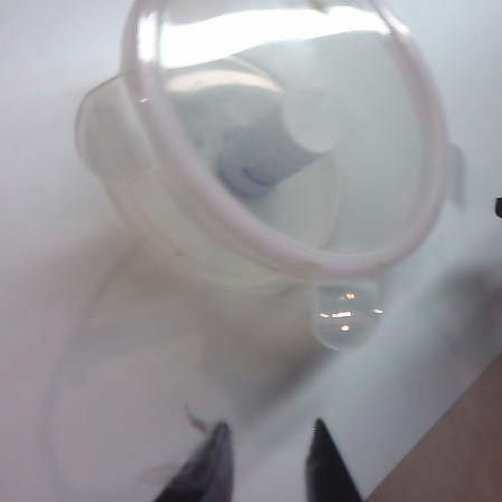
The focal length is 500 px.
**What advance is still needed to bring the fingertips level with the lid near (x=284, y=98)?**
155 millimetres

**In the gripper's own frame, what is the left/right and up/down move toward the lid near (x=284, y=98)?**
left by 9 millimetres, then up by 27 millimetres

